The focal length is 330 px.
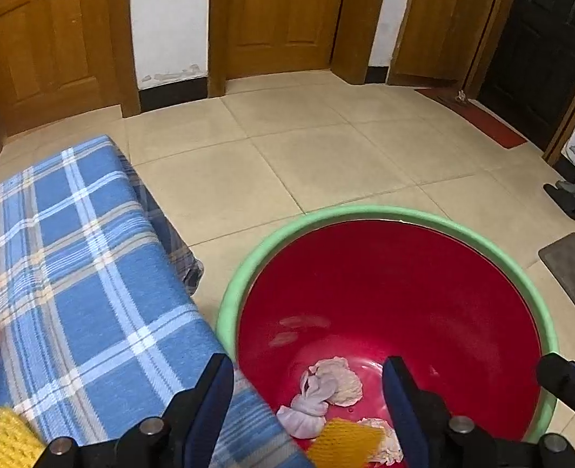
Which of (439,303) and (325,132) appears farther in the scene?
(325,132)

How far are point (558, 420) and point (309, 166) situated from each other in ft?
4.03

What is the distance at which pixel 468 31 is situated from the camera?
72.41 inches

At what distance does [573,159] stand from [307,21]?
1.87m

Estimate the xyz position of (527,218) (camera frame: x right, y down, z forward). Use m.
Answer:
(1.063, -0.105, 1.204)

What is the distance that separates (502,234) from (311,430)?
1136 mm

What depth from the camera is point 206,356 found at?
15.5 centimetres

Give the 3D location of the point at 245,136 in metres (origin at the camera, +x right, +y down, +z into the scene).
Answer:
(-0.183, -0.418, 1.375)

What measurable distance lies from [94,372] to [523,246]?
4.530 feet

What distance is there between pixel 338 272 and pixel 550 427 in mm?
880

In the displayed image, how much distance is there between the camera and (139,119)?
1.46 metres

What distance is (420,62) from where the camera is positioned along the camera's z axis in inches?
77.75

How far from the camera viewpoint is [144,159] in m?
1.23

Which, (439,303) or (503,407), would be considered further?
(439,303)

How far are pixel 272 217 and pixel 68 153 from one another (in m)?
0.79

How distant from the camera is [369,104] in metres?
1.74

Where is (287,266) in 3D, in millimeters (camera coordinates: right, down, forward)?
(0, 26, 265)

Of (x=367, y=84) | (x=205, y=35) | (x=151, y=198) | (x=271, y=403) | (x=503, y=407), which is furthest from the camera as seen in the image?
(x=367, y=84)

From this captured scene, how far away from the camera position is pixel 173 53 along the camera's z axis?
54.08 inches

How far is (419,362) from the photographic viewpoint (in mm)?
369

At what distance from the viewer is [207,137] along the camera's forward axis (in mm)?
1357

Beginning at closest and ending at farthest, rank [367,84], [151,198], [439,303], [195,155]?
[439,303], [151,198], [195,155], [367,84]
